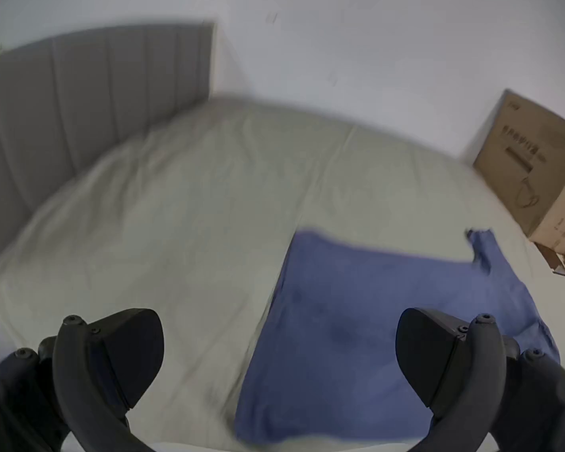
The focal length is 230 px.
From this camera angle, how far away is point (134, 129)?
21.63 inches

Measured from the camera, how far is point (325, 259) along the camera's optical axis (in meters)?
0.37

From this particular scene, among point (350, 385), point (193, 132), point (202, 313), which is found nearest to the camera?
point (350, 385)

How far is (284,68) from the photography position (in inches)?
34.37

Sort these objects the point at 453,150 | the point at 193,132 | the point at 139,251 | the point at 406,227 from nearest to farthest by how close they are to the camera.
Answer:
the point at 139,251, the point at 406,227, the point at 193,132, the point at 453,150

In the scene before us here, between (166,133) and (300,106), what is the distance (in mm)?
659

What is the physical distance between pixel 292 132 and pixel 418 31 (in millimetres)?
776

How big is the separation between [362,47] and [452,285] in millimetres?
976

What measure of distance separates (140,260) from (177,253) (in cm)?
6.3

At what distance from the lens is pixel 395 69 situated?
76.9cm

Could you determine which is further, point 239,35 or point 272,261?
point 239,35

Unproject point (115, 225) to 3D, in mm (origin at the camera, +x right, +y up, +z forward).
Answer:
(-310, -6, 345)

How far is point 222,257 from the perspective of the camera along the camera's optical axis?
1.145 ft

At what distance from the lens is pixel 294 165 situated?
0.57 metres

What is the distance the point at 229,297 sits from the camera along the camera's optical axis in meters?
0.30

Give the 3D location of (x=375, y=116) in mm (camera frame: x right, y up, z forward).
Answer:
(457, 522, 943)

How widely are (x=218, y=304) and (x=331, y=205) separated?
1.012ft

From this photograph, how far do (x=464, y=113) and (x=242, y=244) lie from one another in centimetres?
123.2

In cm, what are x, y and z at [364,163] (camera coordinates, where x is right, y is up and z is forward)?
(25.5, 18.8, 64.7)

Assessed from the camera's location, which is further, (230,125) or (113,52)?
(230,125)

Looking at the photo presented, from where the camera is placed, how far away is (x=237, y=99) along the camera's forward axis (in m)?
0.96

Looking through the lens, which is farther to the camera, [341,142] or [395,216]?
[341,142]

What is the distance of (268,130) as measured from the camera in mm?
721
